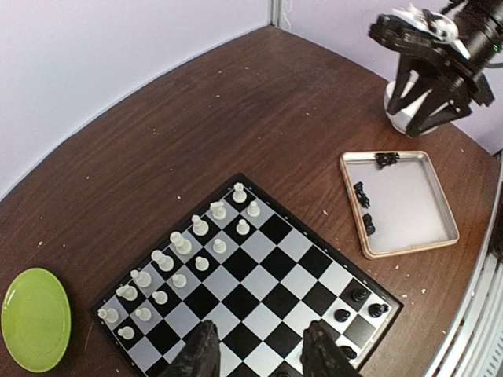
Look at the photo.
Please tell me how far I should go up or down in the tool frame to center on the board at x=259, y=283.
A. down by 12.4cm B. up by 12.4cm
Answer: A
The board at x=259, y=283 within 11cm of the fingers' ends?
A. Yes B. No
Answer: B
